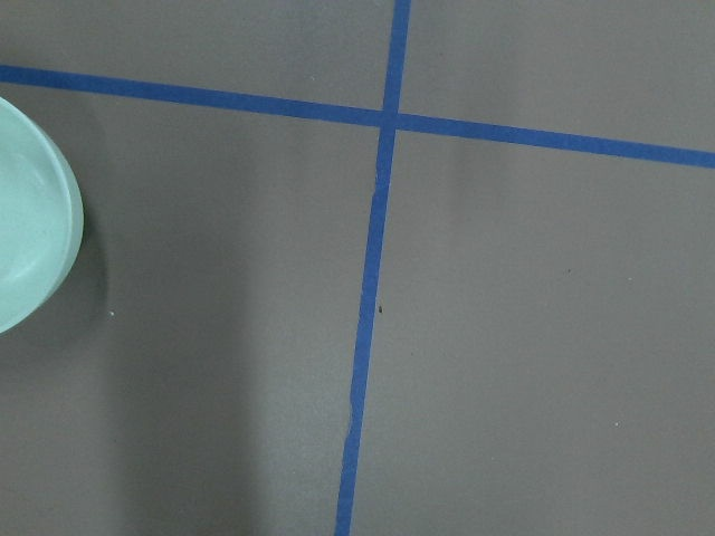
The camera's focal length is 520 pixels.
foreground pick, the surface at (531, 477) vs the surface at (1, 143): The surface at (1, 143)
depth to the surface at (332, 463): 343 mm
the surface at (1, 143) / the surface at (332, 463) distance: 279 mm
the surface at (220, 428) observed depth: 336 mm
